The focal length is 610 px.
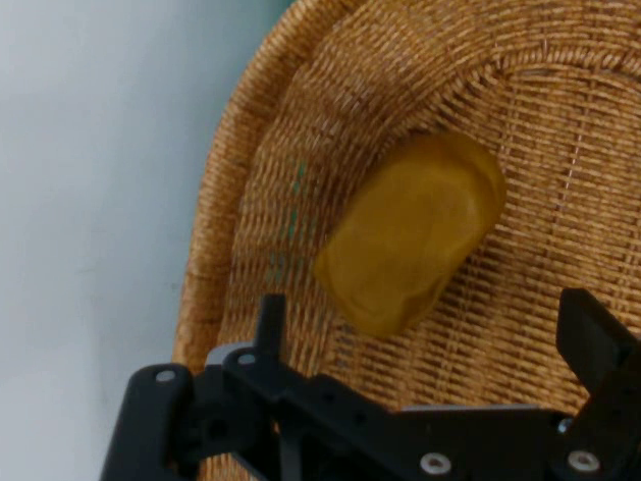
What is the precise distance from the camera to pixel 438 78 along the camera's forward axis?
269mm

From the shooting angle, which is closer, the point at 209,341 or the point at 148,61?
the point at 209,341

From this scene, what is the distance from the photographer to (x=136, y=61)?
350 mm

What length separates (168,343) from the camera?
14.41 inches

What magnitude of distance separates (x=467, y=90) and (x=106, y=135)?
208mm

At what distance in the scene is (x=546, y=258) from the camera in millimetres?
263

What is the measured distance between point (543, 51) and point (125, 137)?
0.749 ft

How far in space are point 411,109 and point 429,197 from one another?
62mm

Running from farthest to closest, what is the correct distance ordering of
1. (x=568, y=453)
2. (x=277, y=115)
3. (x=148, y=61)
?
(x=148, y=61) > (x=277, y=115) > (x=568, y=453)

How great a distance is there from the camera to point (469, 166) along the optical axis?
0.231 m

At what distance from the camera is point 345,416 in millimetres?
110

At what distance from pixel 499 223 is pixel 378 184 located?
6.4 cm

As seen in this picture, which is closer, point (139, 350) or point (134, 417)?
point (134, 417)

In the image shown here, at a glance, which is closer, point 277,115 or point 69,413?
point 277,115

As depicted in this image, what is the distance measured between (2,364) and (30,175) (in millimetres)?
123

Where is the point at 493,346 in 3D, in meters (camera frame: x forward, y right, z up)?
(0.274, 0.077, -0.047)

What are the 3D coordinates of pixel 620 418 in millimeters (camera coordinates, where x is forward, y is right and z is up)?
(107, 51, -30)

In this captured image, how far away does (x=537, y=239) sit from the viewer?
26.4cm

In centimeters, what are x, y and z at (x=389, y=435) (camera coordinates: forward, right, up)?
(10.4, 1.2, -3.3)

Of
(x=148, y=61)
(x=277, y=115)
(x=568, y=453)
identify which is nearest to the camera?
(x=568, y=453)

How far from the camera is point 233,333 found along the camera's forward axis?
0.276 meters

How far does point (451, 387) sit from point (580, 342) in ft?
0.401

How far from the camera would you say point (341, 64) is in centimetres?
25.5
